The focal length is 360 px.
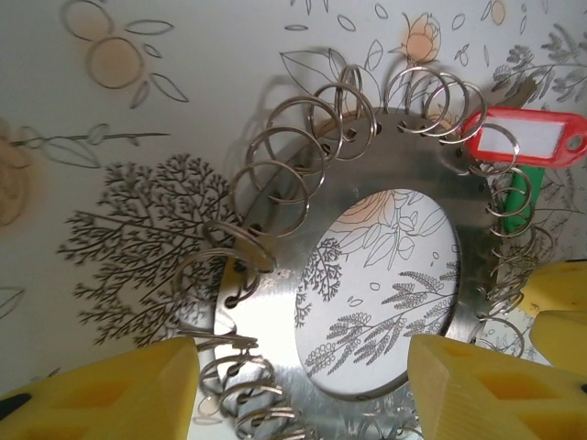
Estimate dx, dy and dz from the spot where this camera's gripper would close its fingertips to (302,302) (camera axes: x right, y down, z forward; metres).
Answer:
(0.000, -0.006, 0.030)

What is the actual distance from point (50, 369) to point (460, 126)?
0.16m

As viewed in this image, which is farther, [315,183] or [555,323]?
[555,323]

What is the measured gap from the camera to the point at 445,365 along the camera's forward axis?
72mm

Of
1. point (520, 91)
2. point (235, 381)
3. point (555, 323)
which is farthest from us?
point (520, 91)

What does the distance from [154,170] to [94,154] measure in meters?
0.01

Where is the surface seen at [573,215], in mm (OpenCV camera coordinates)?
(164, -3, 209)

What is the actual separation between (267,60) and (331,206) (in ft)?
0.17

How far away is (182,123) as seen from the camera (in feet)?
0.31

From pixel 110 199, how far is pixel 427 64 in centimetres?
12.0

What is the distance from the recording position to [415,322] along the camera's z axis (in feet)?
0.51

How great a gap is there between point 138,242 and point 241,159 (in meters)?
0.04

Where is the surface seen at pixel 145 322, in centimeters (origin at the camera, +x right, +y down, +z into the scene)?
(-4.2, 2.8, 9.9)

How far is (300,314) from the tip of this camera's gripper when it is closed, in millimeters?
31

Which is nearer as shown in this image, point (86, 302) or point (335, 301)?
point (86, 302)

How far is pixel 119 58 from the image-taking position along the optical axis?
3.39 inches

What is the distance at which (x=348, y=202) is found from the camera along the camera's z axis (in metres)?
0.13

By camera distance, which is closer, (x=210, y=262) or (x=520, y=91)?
(x=210, y=262)

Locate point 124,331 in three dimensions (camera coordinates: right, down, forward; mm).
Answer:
(-47, 30, 97)

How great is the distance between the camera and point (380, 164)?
0.430 feet

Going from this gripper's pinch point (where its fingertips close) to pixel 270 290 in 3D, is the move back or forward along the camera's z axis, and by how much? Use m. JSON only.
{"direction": "forward", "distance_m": 0.023}

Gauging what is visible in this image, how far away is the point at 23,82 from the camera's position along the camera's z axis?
7.8 centimetres

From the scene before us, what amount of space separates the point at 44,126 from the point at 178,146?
30 millimetres

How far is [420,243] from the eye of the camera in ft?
0.49

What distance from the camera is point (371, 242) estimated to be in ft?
0.44

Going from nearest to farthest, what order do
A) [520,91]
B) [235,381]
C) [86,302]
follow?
[86,302]
[235,381]
[520,91]

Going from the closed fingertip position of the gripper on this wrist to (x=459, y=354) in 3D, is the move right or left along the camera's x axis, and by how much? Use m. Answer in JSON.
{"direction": "right", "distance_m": 0.033}
